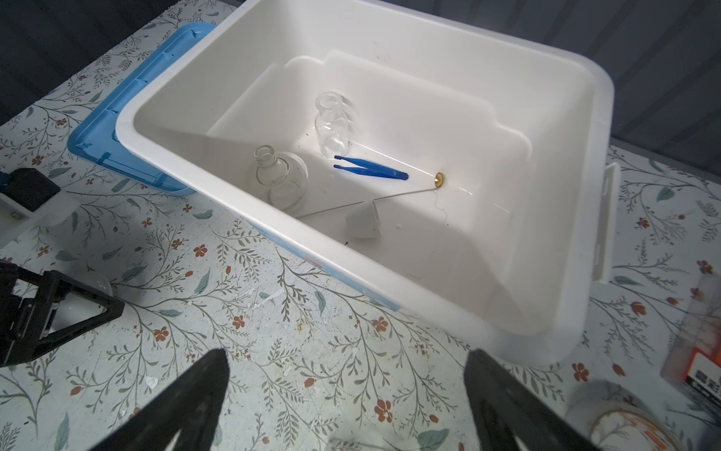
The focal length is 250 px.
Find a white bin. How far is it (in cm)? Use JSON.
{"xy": [486, 107], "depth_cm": 25.8}
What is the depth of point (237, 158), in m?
0.295
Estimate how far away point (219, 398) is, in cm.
8.7
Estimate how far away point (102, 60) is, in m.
0.498
